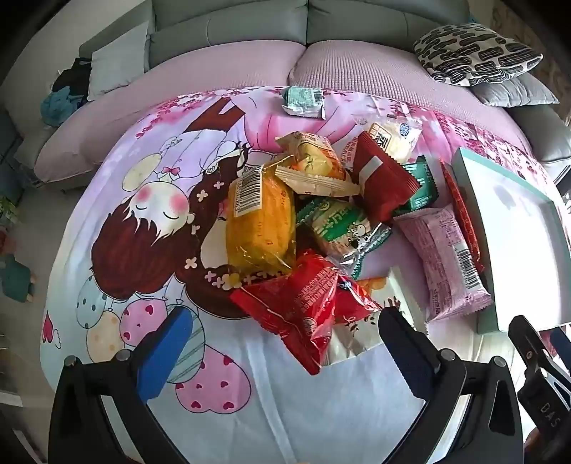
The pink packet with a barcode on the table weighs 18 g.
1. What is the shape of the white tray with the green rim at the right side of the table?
The tray is rectangular with rounded corners.
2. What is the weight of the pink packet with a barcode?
18 g
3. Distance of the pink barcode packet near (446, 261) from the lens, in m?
Around 0.139 metres.
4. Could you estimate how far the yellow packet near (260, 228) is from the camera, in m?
0.150 metres.
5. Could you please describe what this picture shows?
Several crumpled, colourful packets lie on a table covered with a cartoon-print cloth, with a cushioned sofa behind it and black gripper parts in the foreground.
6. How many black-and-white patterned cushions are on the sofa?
One cushion
